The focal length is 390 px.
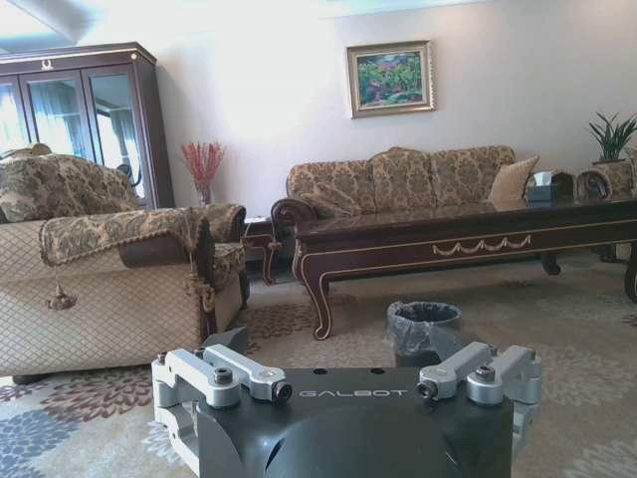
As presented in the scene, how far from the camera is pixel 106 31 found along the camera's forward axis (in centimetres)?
358.4

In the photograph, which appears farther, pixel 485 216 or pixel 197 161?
pixel 197 161

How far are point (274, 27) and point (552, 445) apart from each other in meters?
3.767

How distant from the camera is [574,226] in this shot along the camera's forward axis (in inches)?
69.62

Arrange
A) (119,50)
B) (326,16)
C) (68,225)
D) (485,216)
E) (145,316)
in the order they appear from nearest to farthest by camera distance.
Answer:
(68,225)
(145,316)
(485,216)
(119,50)
(326,16)

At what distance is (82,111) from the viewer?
10.737ft

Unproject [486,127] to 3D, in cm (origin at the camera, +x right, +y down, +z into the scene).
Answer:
(158.5, -110.8, 372.6)

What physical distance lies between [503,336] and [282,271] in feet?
7.259

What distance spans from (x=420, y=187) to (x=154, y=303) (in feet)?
8.417

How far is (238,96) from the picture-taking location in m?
3.667

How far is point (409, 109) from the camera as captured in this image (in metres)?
3.688

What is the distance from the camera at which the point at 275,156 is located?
374.2cm

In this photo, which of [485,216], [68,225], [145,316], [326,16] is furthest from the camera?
[326,16]

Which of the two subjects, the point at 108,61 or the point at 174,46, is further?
the point at 174,46

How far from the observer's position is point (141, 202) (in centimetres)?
330.0

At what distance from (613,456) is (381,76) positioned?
3.440m

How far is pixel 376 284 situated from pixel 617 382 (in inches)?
65.71

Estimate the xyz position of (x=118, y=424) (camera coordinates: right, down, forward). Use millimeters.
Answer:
(-642, 577, 1242)

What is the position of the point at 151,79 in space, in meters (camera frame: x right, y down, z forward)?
(-1.511, -1.481, 3.500)

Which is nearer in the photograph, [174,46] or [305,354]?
[305,354]

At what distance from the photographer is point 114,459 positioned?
1070 mm

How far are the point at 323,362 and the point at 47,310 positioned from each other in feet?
3.677

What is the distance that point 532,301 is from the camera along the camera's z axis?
2.039 m
